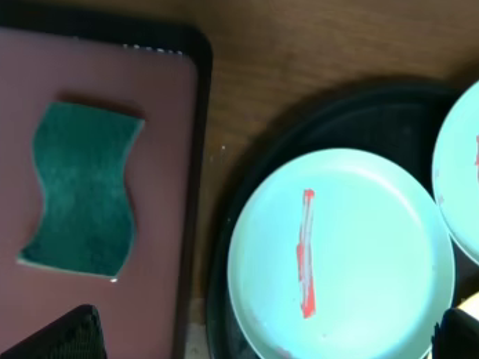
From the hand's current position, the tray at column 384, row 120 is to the right.
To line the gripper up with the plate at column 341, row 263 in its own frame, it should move 58mm right and 154mm down.
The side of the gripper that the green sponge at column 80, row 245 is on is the left.
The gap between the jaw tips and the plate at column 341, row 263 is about 277mm.
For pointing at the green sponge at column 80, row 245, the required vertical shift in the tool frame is down.
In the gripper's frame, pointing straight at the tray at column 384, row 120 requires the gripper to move down.
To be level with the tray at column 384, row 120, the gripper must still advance 300mm.
